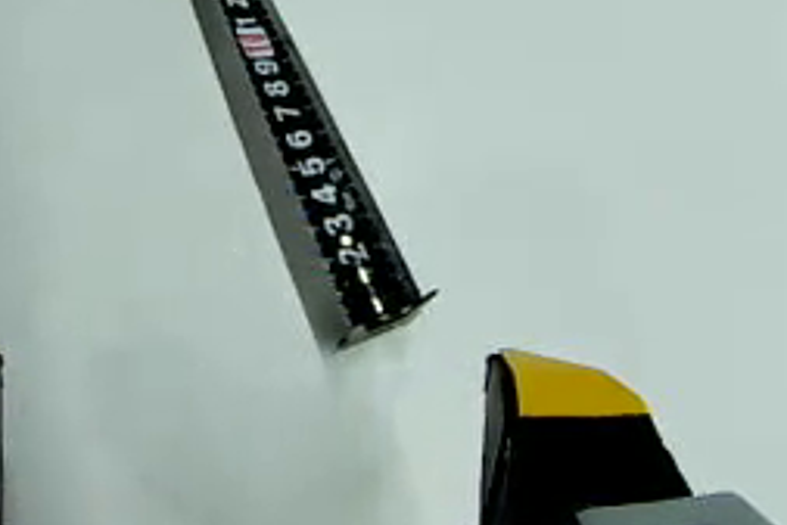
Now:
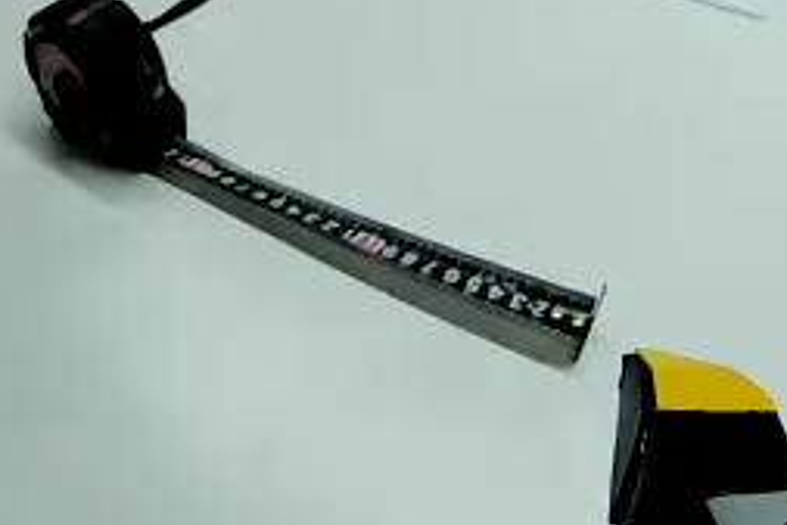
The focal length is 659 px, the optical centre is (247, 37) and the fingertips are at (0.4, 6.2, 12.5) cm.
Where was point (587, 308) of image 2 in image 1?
[402, 300]
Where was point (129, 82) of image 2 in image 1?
out of view
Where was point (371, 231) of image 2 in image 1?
[270, 34]
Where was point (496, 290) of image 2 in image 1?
[329, 192]
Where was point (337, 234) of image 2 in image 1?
[236, 15]
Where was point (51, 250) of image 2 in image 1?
out of view
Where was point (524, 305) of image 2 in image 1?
[340, 236]
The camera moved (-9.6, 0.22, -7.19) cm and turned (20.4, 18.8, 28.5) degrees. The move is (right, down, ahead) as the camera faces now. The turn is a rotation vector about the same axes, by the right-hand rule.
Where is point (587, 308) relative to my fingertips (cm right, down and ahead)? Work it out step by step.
In image 1: (402, 300)
Lens distortion: too large to triangulate
Estimated depth ~ 21.4 cm
Right of the camera ~ 13.0 cm
Down from the camera ~ 10.4 cm
Offset = (right, down, depth) - fingertips = (13.0, 10.4, 21.4) - (0.4, 6.2, 12.5) = (12.6, 4.2, 8.9) cm
Is that point where the fingertips would close? no
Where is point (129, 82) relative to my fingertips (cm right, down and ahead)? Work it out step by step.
In image 1: out of view, so can't triangulate
Estimated depth ~ 32.5 cm
Right of the camera = (x - centre x) * depth / focal length = (129 - 247) * 32.5 / 659 = -5.8 cm
Down from the camera = (y - centre y) * depth / focal length = (82 - 37) * 32.5 / 659 = 2.2 cm
Offset = (right, down, depth) - fingertips = (-5.8, 2.2, 32.5) - (0.4, 6.2, 12.5) = (-6.2, -4.0, 20.0) cm
Is that point where the fingertips would close? no
